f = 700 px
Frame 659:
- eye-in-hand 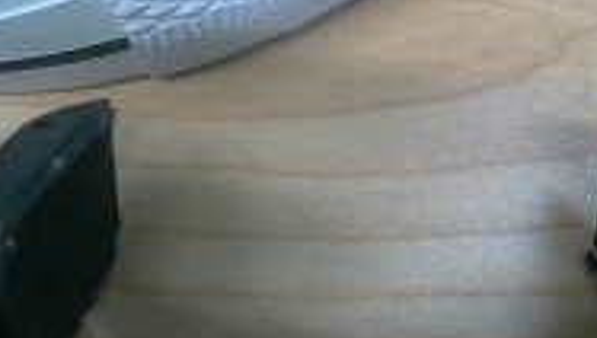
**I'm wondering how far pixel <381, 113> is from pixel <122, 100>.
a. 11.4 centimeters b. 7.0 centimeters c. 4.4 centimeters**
c

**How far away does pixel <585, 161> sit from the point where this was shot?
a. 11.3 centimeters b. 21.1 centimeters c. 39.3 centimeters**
a

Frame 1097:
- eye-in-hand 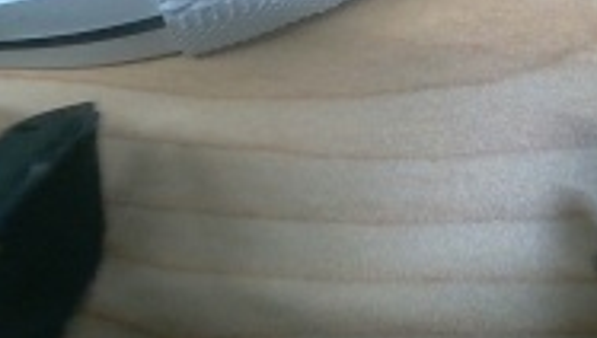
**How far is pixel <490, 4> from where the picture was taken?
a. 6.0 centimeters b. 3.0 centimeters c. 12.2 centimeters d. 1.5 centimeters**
c

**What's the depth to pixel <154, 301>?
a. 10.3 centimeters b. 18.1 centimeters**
a

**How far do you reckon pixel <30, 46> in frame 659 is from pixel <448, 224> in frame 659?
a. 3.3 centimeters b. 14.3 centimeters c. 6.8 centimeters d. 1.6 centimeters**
c

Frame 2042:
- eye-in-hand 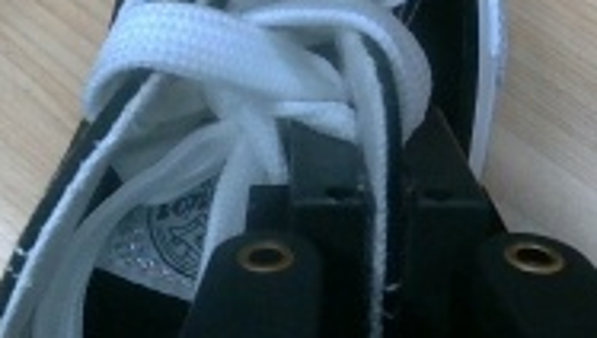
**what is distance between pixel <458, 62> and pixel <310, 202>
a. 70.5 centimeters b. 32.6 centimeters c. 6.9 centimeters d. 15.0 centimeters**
c

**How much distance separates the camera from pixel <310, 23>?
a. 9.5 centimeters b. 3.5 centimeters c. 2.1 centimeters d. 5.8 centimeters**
a

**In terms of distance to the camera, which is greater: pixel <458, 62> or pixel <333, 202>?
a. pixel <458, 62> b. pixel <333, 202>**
a

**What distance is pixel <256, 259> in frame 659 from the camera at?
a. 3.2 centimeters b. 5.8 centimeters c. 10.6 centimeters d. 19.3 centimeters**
c

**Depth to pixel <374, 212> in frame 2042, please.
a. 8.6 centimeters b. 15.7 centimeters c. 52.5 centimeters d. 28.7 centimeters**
a

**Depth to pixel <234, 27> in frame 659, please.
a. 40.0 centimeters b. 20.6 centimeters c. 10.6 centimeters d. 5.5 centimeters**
c

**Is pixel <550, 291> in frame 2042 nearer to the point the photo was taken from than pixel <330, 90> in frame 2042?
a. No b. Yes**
b

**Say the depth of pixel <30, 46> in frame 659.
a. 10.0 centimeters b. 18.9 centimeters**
a

